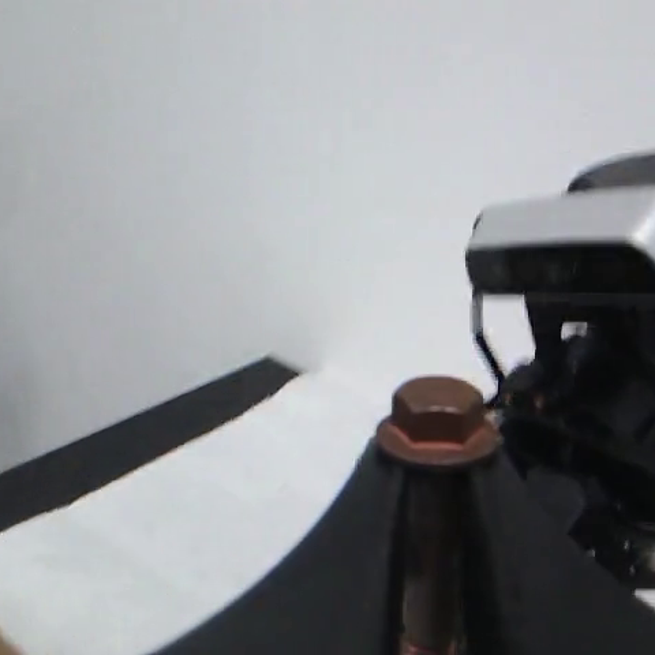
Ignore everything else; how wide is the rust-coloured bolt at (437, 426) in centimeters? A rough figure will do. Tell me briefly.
To grasp the rust-coloured bolt at (437, 426), the gripper must open about 2 cm.
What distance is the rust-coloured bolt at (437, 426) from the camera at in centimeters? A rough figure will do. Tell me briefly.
The estimated depth of the rust-coloured bolt at (437, 426) from the camera is 11 cm.
